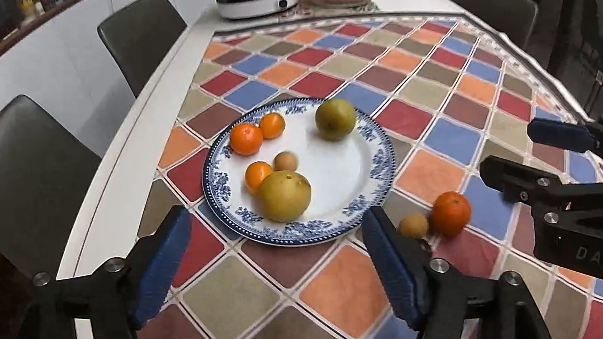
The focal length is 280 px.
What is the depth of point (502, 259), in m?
0.182
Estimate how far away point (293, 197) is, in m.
0.244
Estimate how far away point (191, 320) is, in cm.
20.2
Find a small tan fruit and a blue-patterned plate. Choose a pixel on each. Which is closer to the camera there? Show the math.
Small tan fruit: at (414, 225), depth ≈ 21.5 cm
Blue-patterned plate: at (349, 173), depth ≈ 29.5 cm
Compare the depths: 21.5 < 29.5
Closer to the camera: small tan fruit
